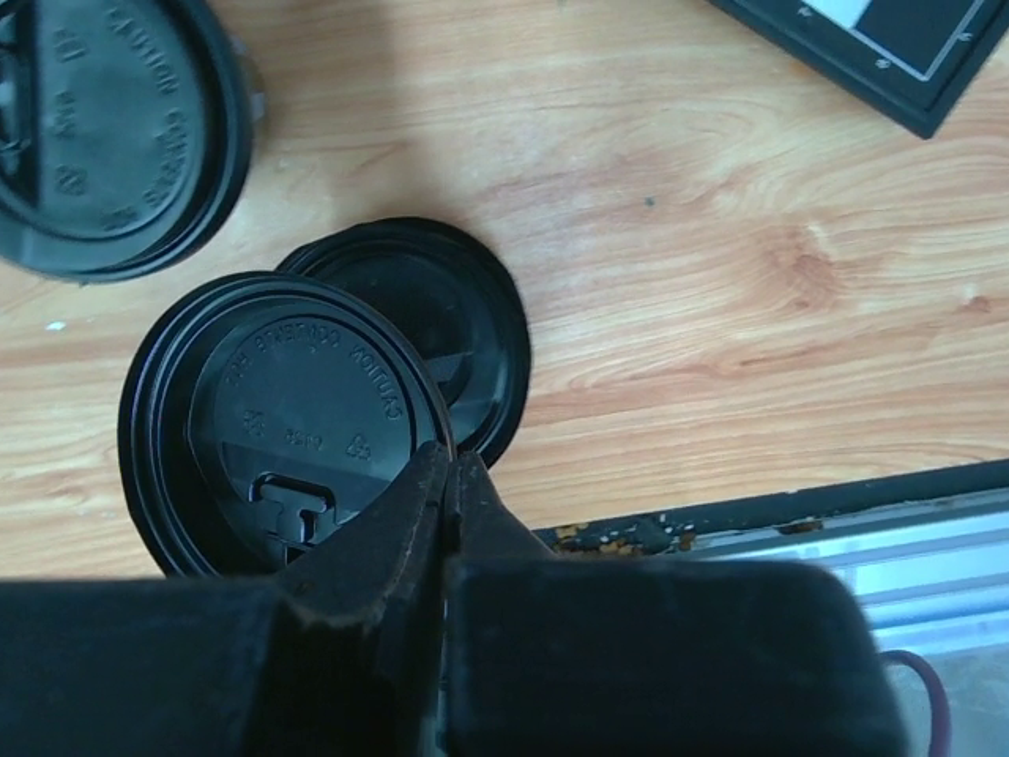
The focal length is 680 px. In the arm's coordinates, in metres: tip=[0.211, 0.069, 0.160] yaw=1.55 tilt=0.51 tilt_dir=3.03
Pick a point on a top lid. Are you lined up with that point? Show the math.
Top lid: at (57, 111)
Going straight down, the gripper lands at: (447, 322)
Offset right in the image ≈ -0.093 m
Offset up in the image ≈ 0.072 m
Image right, in the arm's axes = (cos(yaw), sin(yaw)) = (cos(1.55), sin(1.55)) = (0.021, 1.000)
Image up, in the arm's axes = (-sin(yaw), cos(yaw)) = (-1.000, 0.021)
Move = offset right * image right + offset up * image up = -0.093 * (0.021, 1.000) + 0.072 * (-1.000, 0.021) = (-0.074, -0.091) m
Goal = tip + move = (0.211, 0.069) + (-0.074, -0.091) = (0.137, -0.022) m
Distance to move = sqrt((-0.074)^2 + (-0.091)^2) = 0.117 m
Lined up (within 0.02 m)? 0.117 >= 0.02, so no
